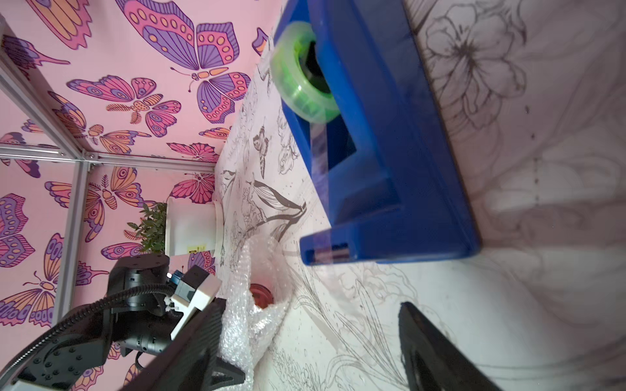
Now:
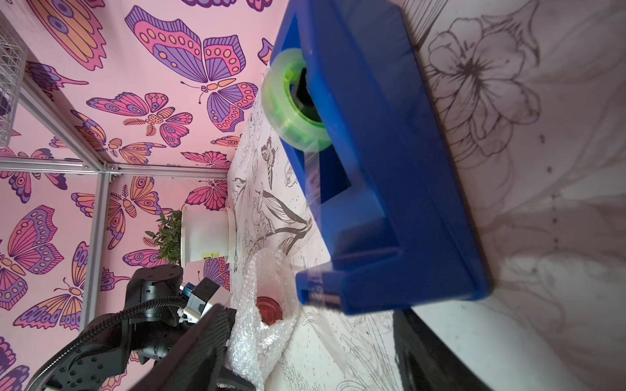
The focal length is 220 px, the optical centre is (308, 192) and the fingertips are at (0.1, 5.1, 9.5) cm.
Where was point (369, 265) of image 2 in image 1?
[374, 218]
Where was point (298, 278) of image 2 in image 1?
[302, 243]
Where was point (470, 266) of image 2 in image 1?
[462, 226]
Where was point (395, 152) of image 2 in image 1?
[397, 121]
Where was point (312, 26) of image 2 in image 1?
[322, 0]
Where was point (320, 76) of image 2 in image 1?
[329, 45]
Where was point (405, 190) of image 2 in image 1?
[406, 155]
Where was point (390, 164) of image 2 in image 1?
[393, 131]
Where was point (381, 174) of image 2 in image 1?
[385, 137]
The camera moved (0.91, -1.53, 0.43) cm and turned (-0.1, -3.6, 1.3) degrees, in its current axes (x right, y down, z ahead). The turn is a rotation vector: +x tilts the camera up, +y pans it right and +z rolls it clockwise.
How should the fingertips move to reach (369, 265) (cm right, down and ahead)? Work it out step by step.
In image 1: (374, 218)
Lens distortion: small, but non-square pixels can throw off triangulation
Estimated depth ≈ 7.6 cm
Right of the camera = (x - centre x) × depth / focal length = (369 - 308) × 7.6 / 220 = 2.1 cm
Down from the camera = (y - centre y) × depth / focal length = (265 - 192) × 7.6 / 220 = 2.5 cm
From the fingertips = (right, down, depth) - fingertips = (2.1, 2.5, 7.6) - (0.1, 5.1, 9.5) = (2.0, -2.6, -1.9) cm
If I closed now, would that point be between the fingertips? no
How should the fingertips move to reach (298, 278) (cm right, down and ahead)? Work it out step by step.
In image 1: (302, 243)
Lens distortion: small
Corrected for the turn = (302, 243) rotated by (0.1, 3.6, -1.3) degrees = (317, 243)
Disparity in y = 243 - 278 = -35 px
Pixels from centre = 243 - 192 = 51 px
Depth = (focal length × move down - pixels from centre × move ahead) / disparity = (220 × (-1.53) - 51 × 0.43) / (-35) = (-336.6 - 21.93) / (-35) = -358.53 / (-35) = 10.2 cm
Right of the camera ≈ -0.5 cm
Down from the camera ≈ 3.8 cm
From the fingertips = (right, down, depth) - fingertips = (-0.5, 3.8, 10.2) - (0.1, 5.1, 9.5) = (-0.6, -1.3, 0.7) cm
If I closed now, would that point be between the fingertips? maybe
